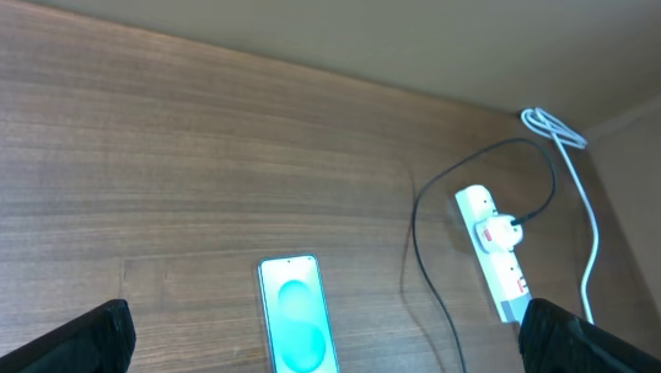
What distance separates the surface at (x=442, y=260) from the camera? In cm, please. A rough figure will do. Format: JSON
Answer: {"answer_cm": 57}
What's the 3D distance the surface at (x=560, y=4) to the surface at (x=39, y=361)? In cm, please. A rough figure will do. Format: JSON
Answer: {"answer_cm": 67}
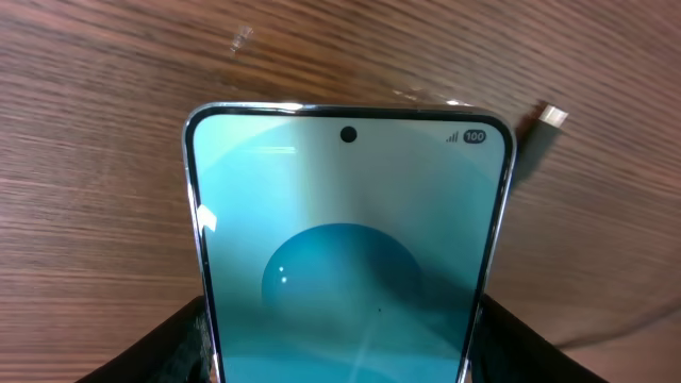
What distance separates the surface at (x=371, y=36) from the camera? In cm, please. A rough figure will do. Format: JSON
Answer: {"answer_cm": 10}
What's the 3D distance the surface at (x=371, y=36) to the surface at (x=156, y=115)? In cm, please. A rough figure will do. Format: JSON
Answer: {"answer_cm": 7}
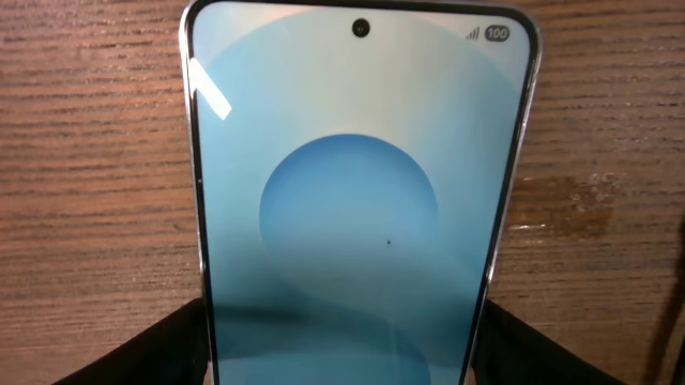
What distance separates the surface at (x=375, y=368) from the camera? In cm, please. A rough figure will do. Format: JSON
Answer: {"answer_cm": 9}
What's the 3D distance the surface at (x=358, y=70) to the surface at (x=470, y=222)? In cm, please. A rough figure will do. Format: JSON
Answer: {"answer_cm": 4}
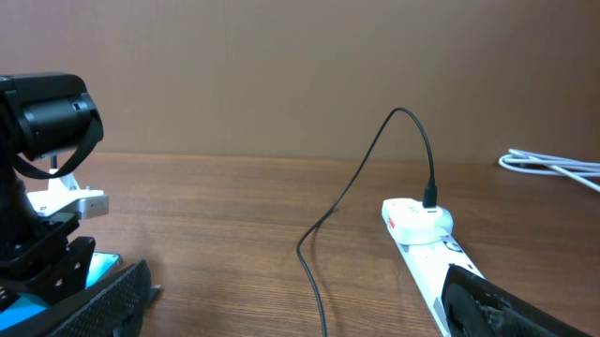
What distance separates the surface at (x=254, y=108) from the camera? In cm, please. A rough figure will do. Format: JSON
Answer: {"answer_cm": 62}
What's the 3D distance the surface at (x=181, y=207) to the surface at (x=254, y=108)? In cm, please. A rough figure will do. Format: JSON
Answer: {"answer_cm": 25}
